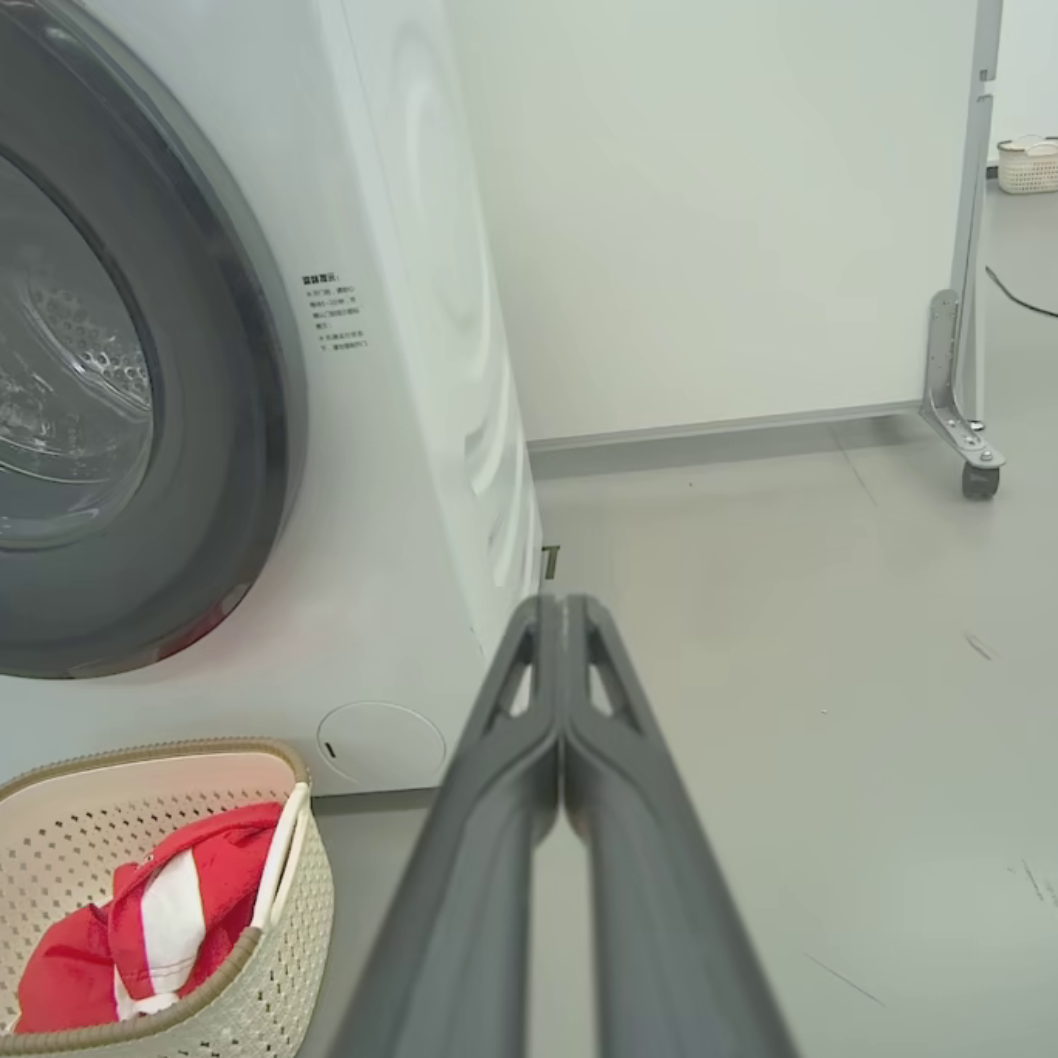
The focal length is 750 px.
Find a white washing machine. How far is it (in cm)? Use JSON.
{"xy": [17, 257], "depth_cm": 44.9}
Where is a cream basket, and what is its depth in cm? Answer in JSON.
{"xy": [73, 822], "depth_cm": 62.1}
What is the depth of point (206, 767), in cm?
60.8
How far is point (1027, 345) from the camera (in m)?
1.366
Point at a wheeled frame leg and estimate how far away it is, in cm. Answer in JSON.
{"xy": [945, 419], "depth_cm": 103.7}
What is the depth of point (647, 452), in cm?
125.5
